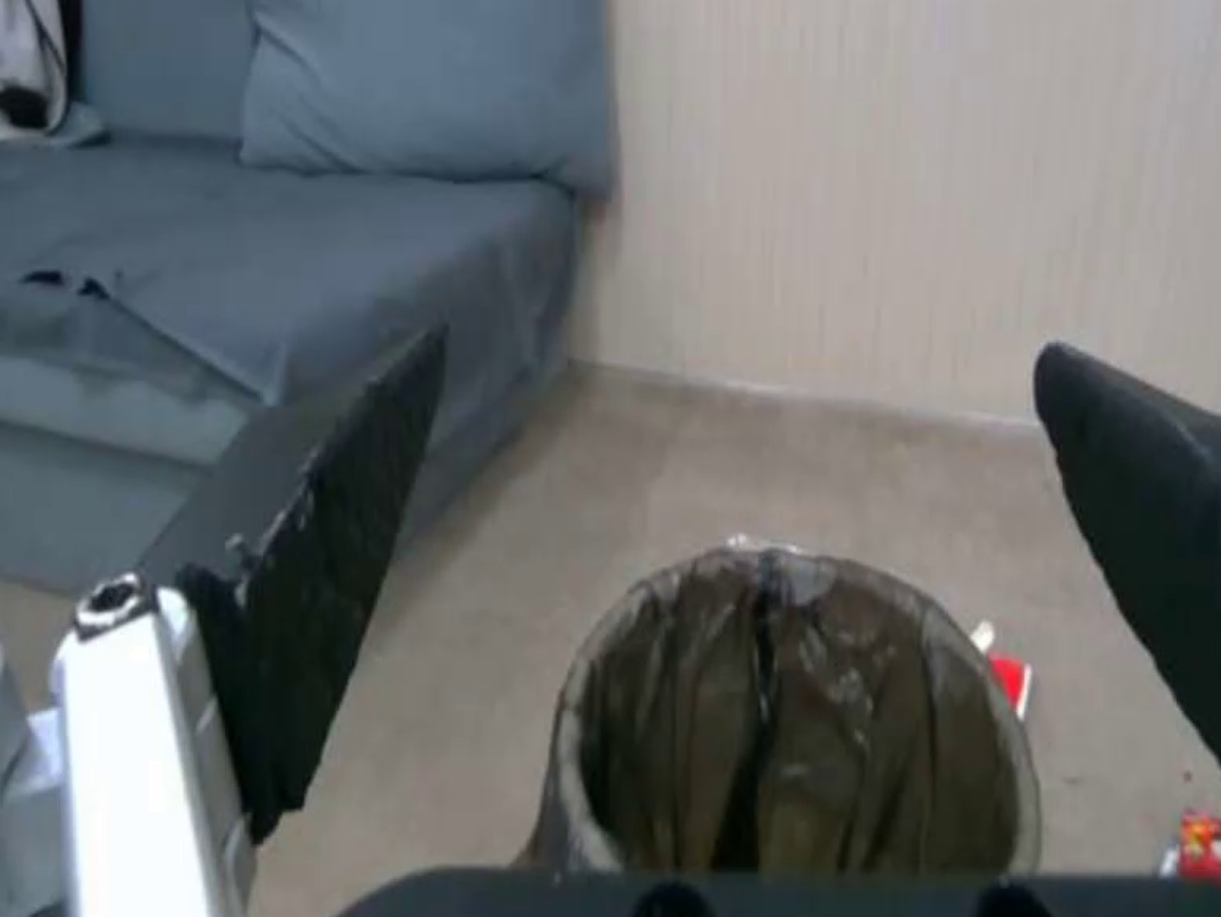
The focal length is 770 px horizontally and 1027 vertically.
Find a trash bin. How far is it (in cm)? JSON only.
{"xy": [666, 749], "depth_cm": 51.2}
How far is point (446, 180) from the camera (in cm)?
130.2
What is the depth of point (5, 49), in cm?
139.8
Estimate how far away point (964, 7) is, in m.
1.218
